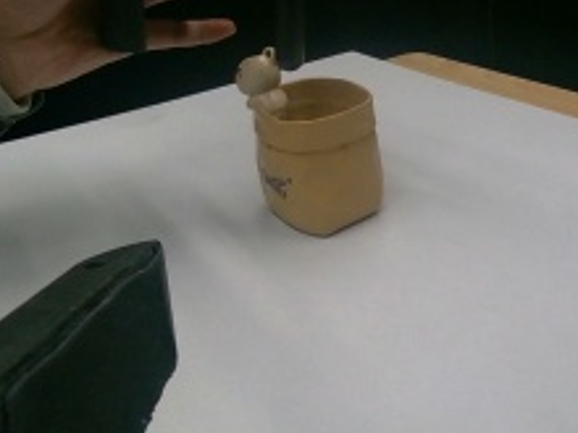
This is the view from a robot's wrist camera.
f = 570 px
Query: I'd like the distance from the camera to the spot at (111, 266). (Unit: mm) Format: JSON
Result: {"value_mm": 86}
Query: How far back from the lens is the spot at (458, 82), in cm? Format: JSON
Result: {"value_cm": 62.0}
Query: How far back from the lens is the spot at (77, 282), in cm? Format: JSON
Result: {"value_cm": 8.2}
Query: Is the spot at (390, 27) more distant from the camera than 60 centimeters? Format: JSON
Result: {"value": true}
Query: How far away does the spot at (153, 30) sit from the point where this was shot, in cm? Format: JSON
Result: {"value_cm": 37.2}
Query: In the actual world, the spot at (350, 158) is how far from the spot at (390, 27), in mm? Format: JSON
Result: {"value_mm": 862}
